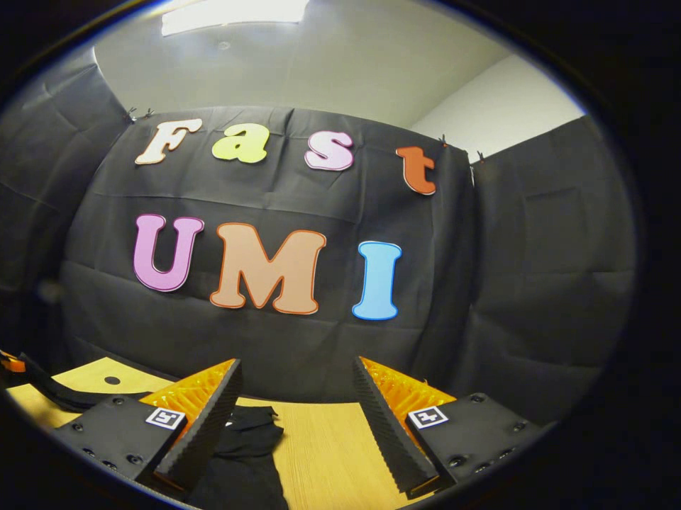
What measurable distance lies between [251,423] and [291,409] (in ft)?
0.561

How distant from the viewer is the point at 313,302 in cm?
78.4

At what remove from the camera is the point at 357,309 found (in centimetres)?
82.1

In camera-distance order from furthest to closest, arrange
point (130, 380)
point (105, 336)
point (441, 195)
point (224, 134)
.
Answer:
1. point (441, 195)
2. point (224, 134)
3. point (105, 336)
4. point (130, 380)

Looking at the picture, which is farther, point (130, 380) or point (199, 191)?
point (199, 191)

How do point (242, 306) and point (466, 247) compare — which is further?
point (466, 247)

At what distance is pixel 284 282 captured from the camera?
2.523 feet

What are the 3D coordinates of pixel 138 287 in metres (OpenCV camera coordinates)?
(-0.722, 0.119, 0.606)

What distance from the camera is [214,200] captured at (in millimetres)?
762

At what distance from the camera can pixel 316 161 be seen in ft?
2.989

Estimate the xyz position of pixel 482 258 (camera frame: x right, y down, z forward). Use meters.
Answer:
(0.737, -0.003, 1.050)

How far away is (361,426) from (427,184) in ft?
3.725

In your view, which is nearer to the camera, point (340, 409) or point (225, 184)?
point (340, 409)

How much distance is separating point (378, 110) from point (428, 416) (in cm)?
262.5

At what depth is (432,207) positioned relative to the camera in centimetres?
101.9

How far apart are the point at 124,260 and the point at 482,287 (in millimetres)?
1595

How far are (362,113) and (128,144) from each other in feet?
7.011

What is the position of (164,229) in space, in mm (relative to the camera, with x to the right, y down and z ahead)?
(-639, -130, 684)

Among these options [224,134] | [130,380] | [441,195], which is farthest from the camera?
[441,195]

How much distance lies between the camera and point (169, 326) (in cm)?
61.6

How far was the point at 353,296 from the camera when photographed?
2.722 feet

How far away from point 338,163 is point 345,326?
737mm

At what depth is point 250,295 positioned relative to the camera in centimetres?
72.6
